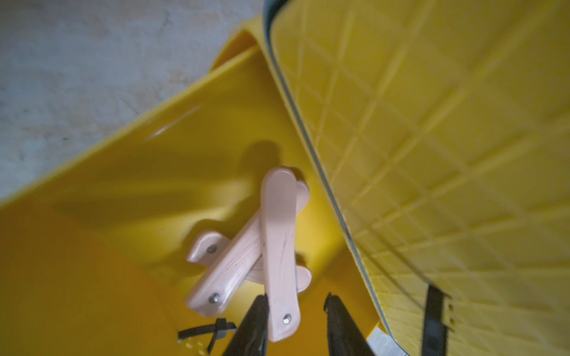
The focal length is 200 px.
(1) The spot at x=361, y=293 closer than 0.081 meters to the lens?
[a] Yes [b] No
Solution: b
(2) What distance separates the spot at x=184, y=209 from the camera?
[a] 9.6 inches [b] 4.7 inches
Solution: b
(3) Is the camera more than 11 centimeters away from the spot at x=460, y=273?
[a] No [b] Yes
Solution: a
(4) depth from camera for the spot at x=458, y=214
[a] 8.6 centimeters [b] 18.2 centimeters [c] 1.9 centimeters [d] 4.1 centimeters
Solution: d
